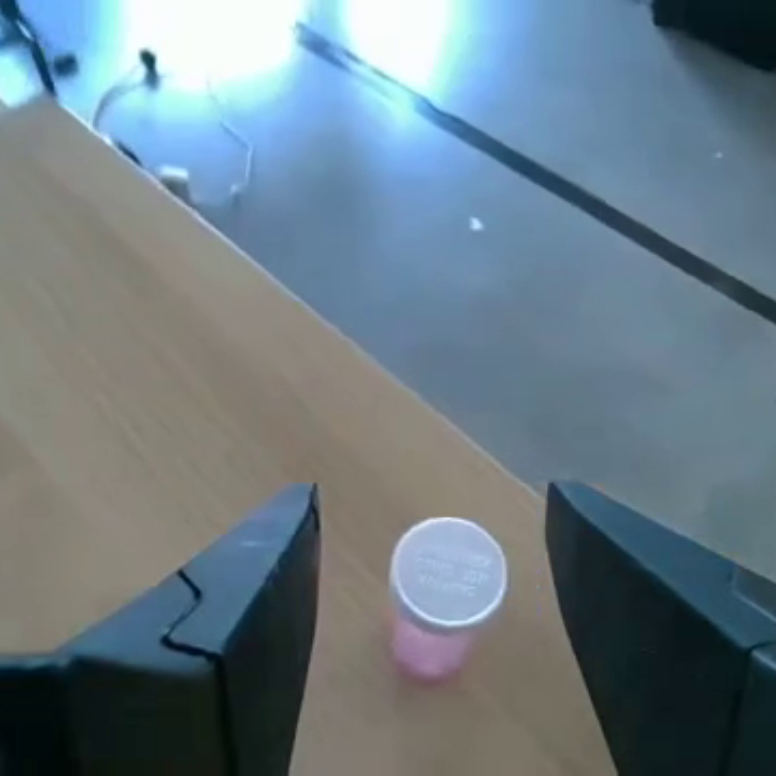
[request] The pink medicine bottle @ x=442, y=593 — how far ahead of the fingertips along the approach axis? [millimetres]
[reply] The pink medicine bottle @ x=442, y=593 is 35 mm ahead.
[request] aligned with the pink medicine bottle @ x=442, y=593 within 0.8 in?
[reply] No.
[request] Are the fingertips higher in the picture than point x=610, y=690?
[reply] Yes.
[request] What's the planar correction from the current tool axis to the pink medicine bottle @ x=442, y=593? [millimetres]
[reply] Move 4 mm right and 43 mm down.
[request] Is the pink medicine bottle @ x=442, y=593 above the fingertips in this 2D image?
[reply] No.
